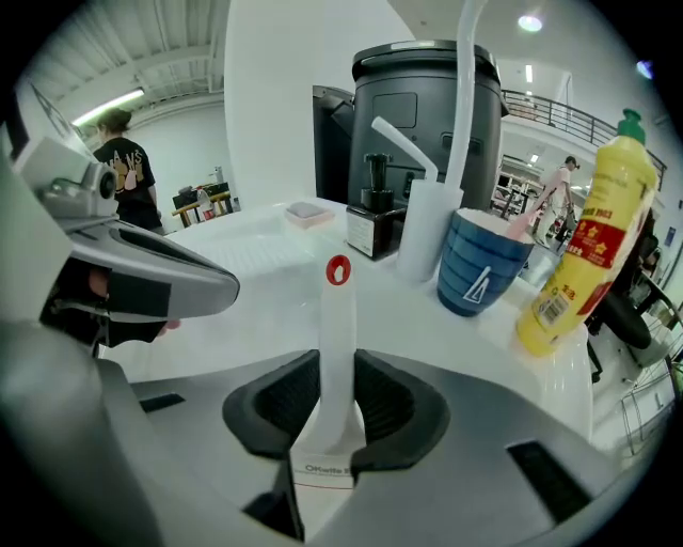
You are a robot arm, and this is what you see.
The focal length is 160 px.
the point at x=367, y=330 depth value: 25.6 cm.
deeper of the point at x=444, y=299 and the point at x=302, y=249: The point at x=302, y=249.
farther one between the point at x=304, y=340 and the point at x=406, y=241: The point at x=304, y=340.
